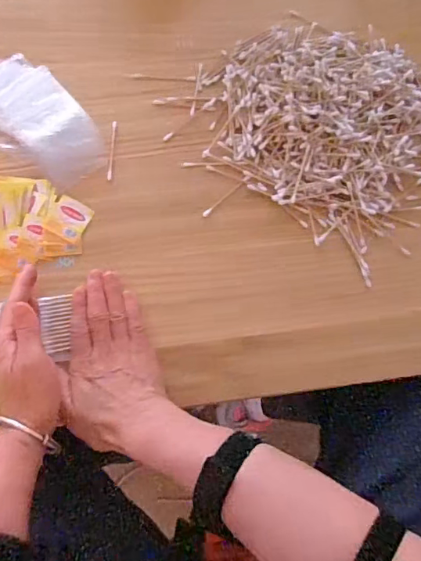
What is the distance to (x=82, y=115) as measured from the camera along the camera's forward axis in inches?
18.93

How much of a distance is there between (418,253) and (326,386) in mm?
160

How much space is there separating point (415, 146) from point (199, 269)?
269 millimetres

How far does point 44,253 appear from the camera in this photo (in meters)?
0.458

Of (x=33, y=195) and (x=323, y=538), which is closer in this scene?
(x=323, y=538)

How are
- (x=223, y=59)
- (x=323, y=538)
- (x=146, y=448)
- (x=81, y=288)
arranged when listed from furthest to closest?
(x=223, y=59), (x=81, y=288), (x=146, y=448), (x=323, y=538)

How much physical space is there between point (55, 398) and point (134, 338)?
0.090 meters

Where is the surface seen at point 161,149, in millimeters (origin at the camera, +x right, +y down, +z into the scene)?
(-53, -142, 496)

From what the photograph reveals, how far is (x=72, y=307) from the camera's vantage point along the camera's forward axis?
45.0 centimetres

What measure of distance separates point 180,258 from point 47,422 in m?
0.194

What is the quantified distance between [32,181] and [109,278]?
13.0 centimetres

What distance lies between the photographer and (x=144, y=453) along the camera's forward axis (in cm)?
38.1

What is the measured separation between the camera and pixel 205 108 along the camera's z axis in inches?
19.94

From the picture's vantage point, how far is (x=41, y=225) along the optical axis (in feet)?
1.517

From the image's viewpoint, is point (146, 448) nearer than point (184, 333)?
Yes

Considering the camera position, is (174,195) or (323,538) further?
(174,195)

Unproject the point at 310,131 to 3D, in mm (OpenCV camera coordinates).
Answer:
(104, -158, 495)

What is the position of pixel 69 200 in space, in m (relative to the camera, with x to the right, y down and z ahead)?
(-0.145, -0.083, 0.471)

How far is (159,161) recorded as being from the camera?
0.493 m

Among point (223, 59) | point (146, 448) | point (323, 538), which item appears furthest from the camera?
point (223, 59)

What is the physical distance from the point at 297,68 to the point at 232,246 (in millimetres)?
204

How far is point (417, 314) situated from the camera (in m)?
0.464

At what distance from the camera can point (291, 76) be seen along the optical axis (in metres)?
0.489
